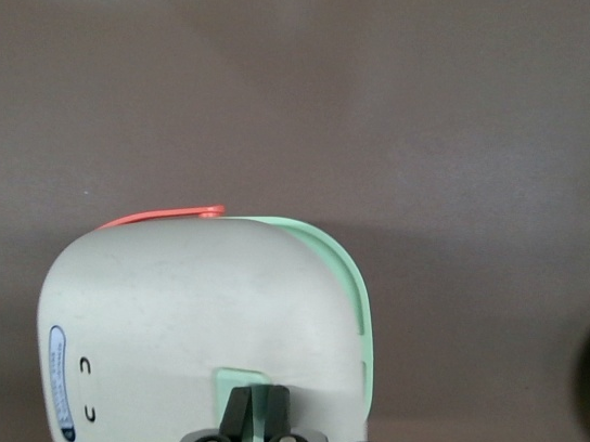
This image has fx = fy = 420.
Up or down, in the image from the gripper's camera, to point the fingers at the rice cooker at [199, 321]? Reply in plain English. In this camera frame, the fingers aim at the rice cooker at [199, 321] once they move up.
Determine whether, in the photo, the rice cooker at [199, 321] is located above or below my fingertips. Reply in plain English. In the photo, the rice cooker at [199, 321] is above the fingertips.
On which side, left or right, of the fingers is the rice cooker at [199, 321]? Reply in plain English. To grasp the rice cooker at [199, 321], the jaws have to slide left.
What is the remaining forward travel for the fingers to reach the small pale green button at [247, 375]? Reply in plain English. Ignoring sideways offset, the small pale green button at [247, 375] is ahead of the fingertips along the gripper's pointing direction by 7 millimetres.
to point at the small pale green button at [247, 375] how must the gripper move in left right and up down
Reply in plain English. The end effector points straight at the small pale green button at [247, 375] after shifting 7 millimetres to the left and 7 millimetres up.
